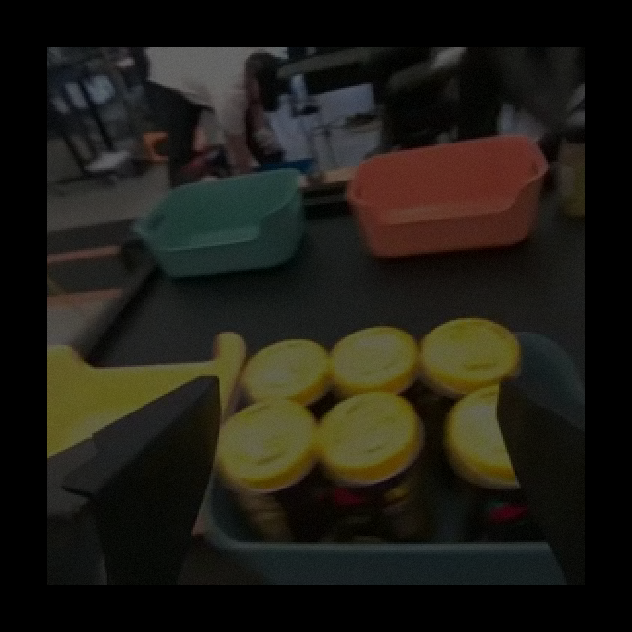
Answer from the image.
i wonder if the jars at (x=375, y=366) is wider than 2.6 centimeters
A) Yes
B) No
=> A
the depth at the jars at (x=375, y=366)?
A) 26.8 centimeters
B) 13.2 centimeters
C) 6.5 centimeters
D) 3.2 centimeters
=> A
